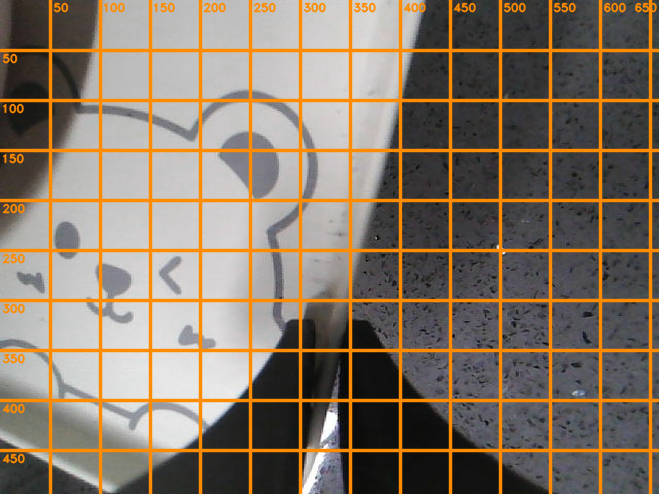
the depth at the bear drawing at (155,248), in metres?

0.133

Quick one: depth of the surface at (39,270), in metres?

0.146

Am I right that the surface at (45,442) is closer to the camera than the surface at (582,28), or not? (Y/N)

Y

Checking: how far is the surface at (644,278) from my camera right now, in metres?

0.198

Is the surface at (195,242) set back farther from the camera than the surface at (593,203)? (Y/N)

N

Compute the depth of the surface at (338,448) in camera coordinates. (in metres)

0.226

